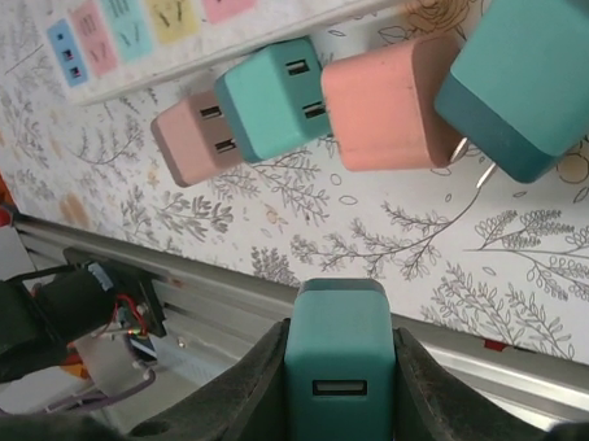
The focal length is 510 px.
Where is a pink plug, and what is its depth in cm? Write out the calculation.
Pixel: (379, 91)
Edges: (389, 47), (394, 167)
Size in the image = sqrt((394 - 389)**2 + (167 - 47)**2) = 120 px
True size ~ 3.9 cm
Depth = focal length * true size / size in the image = 510 * 3.9 / 120 = 16.6 cm
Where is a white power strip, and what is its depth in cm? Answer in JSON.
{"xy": [126, 26], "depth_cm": 24.7}
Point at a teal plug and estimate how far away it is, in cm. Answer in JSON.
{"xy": [339, 359], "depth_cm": 11.5}
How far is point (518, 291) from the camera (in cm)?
20.0
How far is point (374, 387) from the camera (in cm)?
11.6
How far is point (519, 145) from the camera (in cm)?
14.5
